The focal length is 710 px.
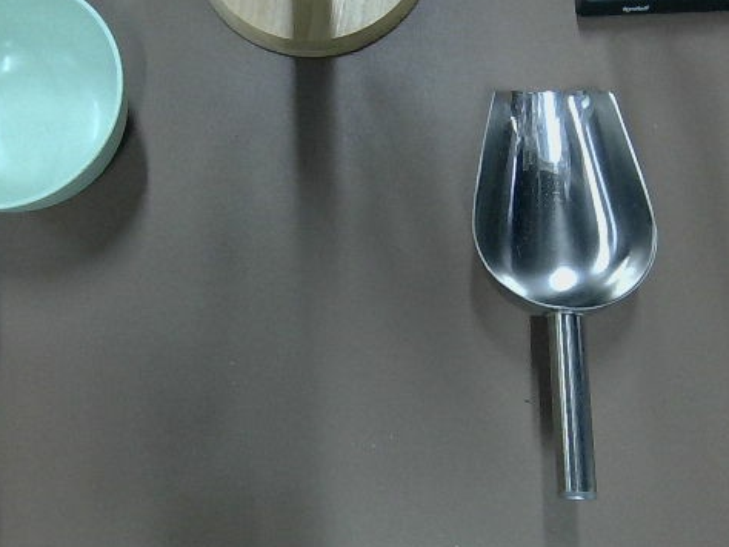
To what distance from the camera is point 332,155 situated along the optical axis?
436mm

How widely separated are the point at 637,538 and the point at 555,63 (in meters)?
0.283

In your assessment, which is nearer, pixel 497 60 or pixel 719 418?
pixel 719 418

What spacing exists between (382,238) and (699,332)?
19.1cm

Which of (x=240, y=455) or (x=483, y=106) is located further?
(x=483, y=106)

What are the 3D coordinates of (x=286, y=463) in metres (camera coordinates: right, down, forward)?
(-0.044, 0.108, 0.400)

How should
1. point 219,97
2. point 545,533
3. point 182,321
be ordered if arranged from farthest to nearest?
1. point 219,97
2. point 182,321
3. point 545,533

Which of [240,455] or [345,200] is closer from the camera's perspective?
[240,455]

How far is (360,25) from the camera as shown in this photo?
1.448 ft

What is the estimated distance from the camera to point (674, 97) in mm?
440

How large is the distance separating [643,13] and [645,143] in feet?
0.277

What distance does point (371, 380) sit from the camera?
1.341 feet

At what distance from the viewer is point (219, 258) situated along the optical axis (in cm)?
42.4

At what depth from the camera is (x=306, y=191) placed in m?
0.431

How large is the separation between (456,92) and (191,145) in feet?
0.542

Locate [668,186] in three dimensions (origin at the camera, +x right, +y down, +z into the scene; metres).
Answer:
(0.181, -0.052, 0.430)

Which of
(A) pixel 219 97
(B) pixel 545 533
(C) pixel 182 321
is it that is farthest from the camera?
(A) pixel 219 97

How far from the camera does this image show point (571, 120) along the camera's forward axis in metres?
0.415

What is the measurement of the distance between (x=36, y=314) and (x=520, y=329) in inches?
11.26

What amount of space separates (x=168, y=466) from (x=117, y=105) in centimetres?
20.2

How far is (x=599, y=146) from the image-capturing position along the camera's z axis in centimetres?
40.6

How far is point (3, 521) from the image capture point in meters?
0.395

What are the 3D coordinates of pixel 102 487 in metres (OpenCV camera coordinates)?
(-0.150, 0.123, 0.399)
